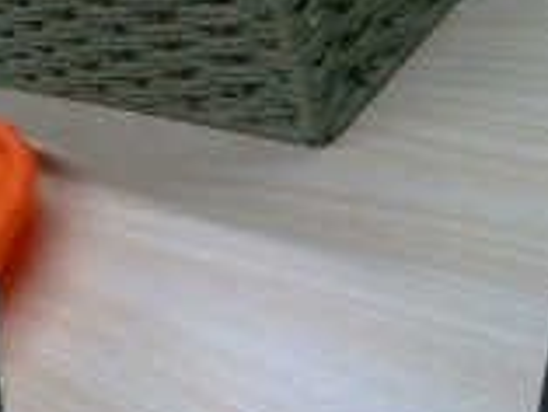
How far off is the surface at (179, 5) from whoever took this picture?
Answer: Close to 25.5 centimetres.
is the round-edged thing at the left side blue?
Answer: no, it's orange
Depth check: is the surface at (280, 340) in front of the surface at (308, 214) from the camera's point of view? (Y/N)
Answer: Y
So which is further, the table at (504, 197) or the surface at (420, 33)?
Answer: The surface at (420, 33), I'd say.
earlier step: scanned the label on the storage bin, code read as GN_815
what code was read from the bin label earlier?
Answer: it was GN_815
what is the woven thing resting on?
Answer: the woven basket is sitting on a pale, wood-grained surface.
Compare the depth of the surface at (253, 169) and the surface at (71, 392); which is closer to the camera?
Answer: The surface at (71, 392) is in front.
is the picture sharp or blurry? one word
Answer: blurry
